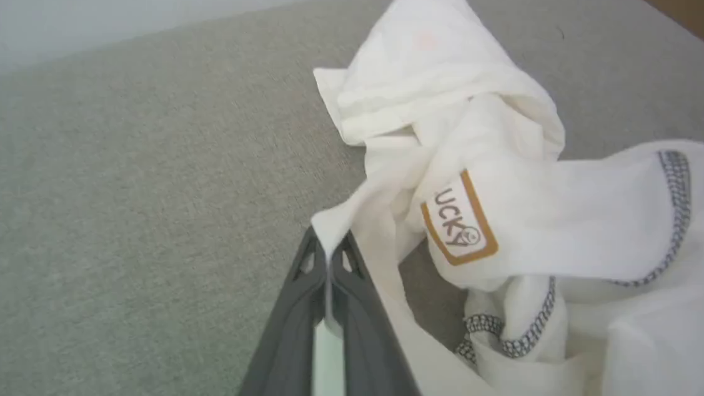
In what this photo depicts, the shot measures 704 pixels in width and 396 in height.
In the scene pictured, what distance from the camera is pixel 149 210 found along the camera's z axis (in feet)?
0.526

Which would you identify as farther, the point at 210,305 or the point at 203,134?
the point at 203,134

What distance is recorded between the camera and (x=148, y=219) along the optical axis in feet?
0.517

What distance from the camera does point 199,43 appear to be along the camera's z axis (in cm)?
24.6

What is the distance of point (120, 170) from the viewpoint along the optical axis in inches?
6.75

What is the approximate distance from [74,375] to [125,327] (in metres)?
0.026

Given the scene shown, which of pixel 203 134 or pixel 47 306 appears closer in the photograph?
pixel 47 306

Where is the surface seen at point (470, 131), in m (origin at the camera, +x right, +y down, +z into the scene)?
(0.056, -0.032, 0.149)

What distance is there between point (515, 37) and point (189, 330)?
1.150 feet

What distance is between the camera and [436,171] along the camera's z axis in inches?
5.78

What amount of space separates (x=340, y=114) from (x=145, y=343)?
0.510 feet

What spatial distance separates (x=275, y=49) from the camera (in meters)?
0.246

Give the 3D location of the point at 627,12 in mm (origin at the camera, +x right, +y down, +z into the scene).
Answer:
(347, -234, 375)

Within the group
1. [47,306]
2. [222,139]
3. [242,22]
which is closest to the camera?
[47,306]

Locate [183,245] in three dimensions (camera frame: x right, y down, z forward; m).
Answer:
(-0.084, 0.024, 0.153)

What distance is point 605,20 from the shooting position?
350mm

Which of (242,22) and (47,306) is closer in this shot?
(47,306)

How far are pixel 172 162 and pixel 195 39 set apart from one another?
0.136 meters

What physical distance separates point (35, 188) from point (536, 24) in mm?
439

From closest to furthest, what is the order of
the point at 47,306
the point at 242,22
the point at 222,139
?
the point at 47,306 → the point at 222,139 → the point at 242,22

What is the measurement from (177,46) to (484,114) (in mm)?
240

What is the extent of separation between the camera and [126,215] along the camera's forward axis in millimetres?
158

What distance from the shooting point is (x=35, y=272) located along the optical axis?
0.456ft
